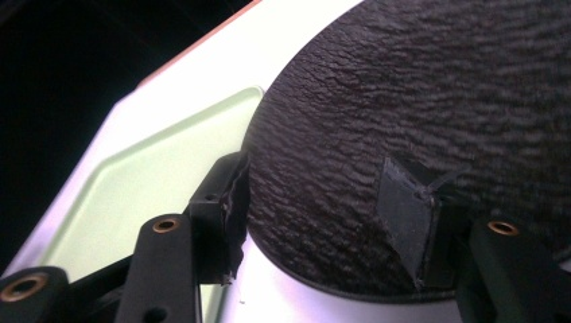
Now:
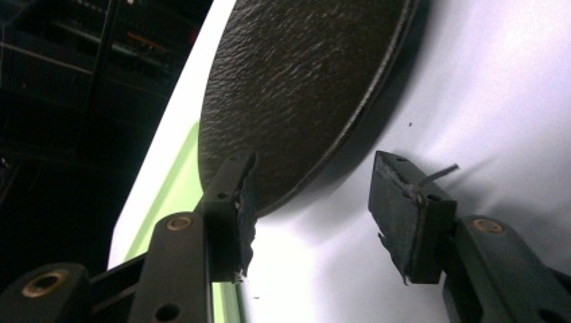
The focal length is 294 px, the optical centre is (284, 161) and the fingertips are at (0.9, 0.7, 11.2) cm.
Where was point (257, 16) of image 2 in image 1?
[381, 35]
